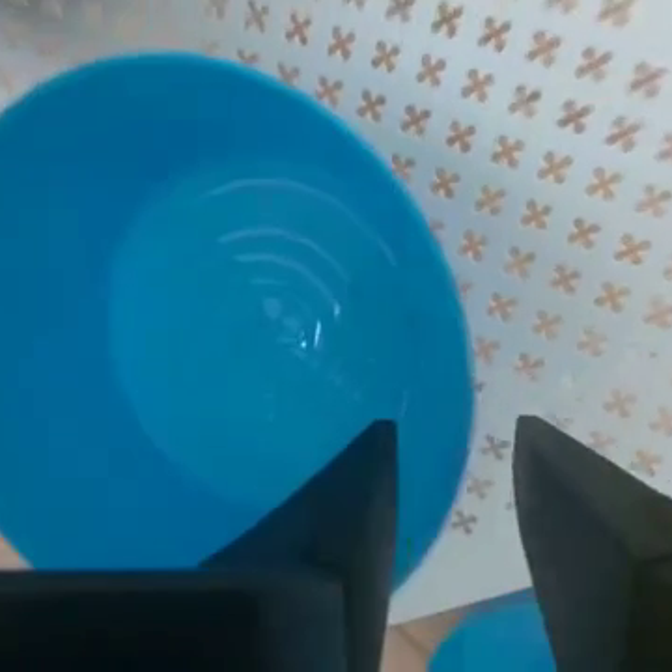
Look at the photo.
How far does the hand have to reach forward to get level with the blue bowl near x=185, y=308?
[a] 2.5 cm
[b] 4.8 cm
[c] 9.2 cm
b
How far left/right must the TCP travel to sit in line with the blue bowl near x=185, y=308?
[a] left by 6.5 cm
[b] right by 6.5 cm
a
